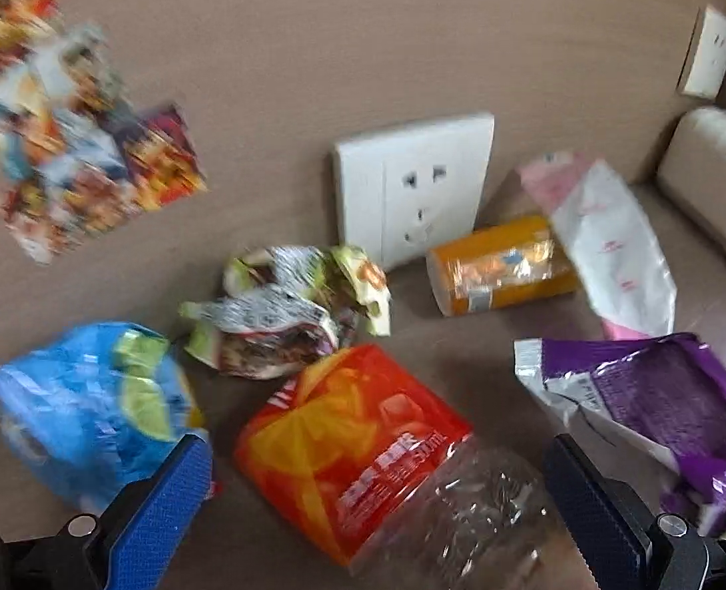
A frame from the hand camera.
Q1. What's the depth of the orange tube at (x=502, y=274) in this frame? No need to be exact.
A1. ~8 in

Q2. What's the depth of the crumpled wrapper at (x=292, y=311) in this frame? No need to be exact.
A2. ~6 in

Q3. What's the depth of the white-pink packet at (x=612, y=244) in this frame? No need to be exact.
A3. ~7 in

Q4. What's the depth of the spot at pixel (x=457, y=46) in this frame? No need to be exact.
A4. ~6 in

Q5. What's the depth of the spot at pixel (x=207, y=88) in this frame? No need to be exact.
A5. ~5 in

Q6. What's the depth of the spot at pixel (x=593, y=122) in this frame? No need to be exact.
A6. ~9 in

